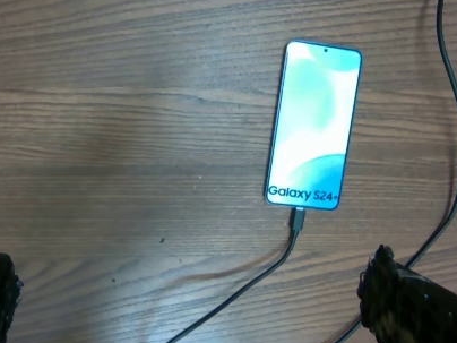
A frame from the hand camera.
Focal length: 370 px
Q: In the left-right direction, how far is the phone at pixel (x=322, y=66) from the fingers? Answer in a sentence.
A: The side-to-side move that centers the gripper on the phone at pixel (x=322, y=66) is 12.0 centimetres right.
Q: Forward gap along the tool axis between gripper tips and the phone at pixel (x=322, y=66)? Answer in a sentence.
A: In the pointing direction, the distance still to close between the jaws and the phone at pixel (x=322, y=66) is 27.8 centimetres.
